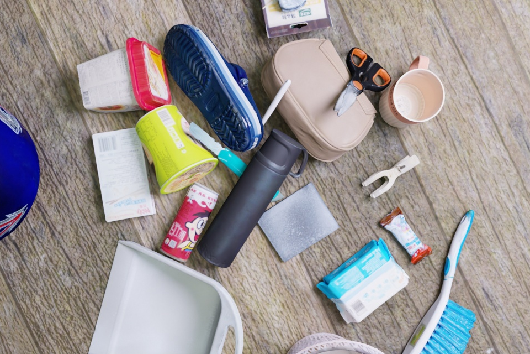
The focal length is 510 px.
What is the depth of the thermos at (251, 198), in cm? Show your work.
Edges: (296, 140), (209, 263)
Physical span across the view: about 25.1 cm
Span in the image = sqrt((296 - 209)^2 + (263 - 140)^2) = 151 px
Distance from the camera = focal length * physical span / span in the image = 510 * 25.1 / 151 = 84.8 cm
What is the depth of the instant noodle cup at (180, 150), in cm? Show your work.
Edges: (155, 108), (193, 183)
Physical span across the view: about 14.2 cm
Span in the image = sqrt((193 - 155)^2 + (183 - 108)^2) = 84 px
Distance from the camera = focal length * physical span / span in the image = 510 * 14.2 / 84 = 86.2 cm
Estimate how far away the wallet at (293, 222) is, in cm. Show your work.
Edges: (269, 240), (326, 205)
Physical span across the view: about 12.0 cm
Span in the image = sqrt((326 - 269)^2 + (240 - 205)^2) = 67 px
Distance from the camera = focal length * physical span / span in the image = 510 * 12.0 / 67 = 91.3 cm
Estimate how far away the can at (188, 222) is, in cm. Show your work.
Edges: (207, 187), (172, 257)
Physical span across the view: about 13.7 cm
Span in the image = sqrt((207 - 172)^2 + (257 - 187)^2) = 78 px
Distance from the camera = focal length * physical span / span in the image = 510 * 13.7 / 78 = 89.6 cm
